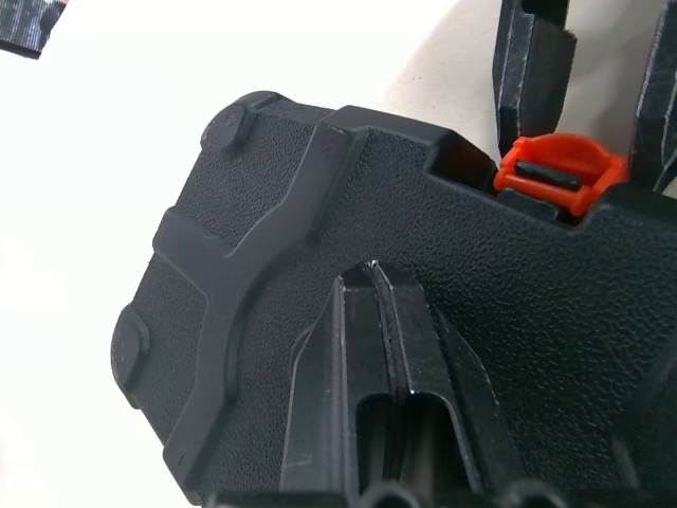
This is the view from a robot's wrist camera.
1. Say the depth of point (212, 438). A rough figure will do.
0.11 metres
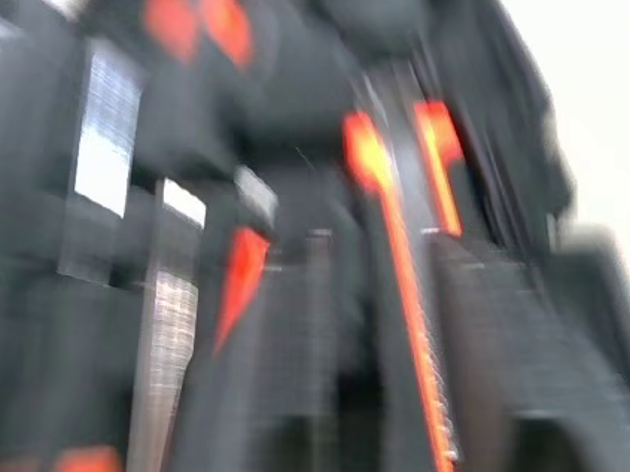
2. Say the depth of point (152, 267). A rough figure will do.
0.15 metres
